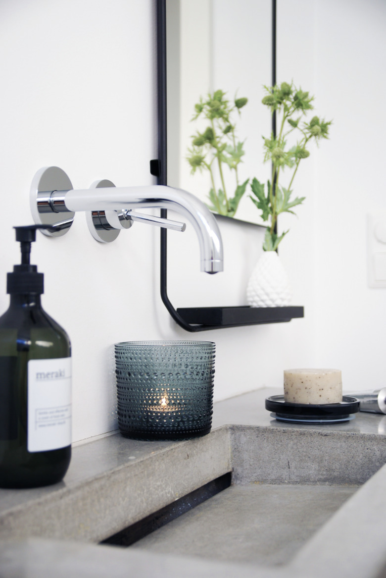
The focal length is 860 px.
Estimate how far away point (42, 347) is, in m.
0.790
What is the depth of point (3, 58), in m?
0.889
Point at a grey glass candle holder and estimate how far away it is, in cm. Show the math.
Location: (165, 388)
Opposite edges: (146, 439), (183, 341)
Size in pixels = √((183 − 146)² + (439 − 341)²) = 105 px
Physical size ≈ 11.8 cm
Distance from the camera = focal length × physical size ÷ size in pixels = 860 × 11.8 ÷ 105 = 96.6 cm
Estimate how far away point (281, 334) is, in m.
1.583
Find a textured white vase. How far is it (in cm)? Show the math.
Location: (268, 283)
Opposite edges: (267, 306), (270, 251)
Size in pixels = √((270 − 267)² + (306 − 251)²) = 55 px
Physical size ≈ 8.8 cm
Distance from the camera = focal length × physical size ÷ size in pixels = 860 × 8.8 ÷ 55 = 137.6 cm
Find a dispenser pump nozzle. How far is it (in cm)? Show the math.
Location: (26, 270)
Opposite edges: (24, 293), (28, 225)
Size in pixels = √((28 − 24)² + (293 − 225)²) = 68 px
Physical size ≈ 6.3 cm
Distance from the camera = focal length × physical size ÷ size in pixels = 860 × 6.3 ÷ 68 = 79.7 cm
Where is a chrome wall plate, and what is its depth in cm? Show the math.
Location: (51, 200)
Opposite edges: (47, 166), (55, 236)
Size in pixels = √((55 − 47)² + (236 − 166)²) = 70 px
Physical size ≈ 7.5 cm
Distance from the camera = focal length × physical size ÷ size in pixels = 860 × 7.5 ÷ 70 = 92.1 cm
